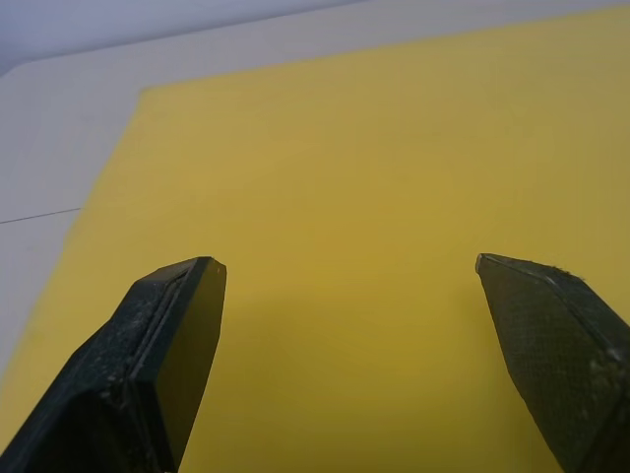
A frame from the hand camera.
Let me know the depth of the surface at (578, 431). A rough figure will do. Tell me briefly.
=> I'd estimate 6 cm.
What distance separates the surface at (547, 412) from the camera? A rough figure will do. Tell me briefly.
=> Approximately 7 cm.
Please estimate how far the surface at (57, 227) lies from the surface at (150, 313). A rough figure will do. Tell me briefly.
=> It comes to 16 cm.
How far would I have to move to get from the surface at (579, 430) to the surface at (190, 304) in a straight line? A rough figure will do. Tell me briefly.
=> Estimated: 7 cm.
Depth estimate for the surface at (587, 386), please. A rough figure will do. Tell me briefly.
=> Looks like 6 cm.
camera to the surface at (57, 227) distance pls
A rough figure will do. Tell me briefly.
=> Its depth is about 19 cm.
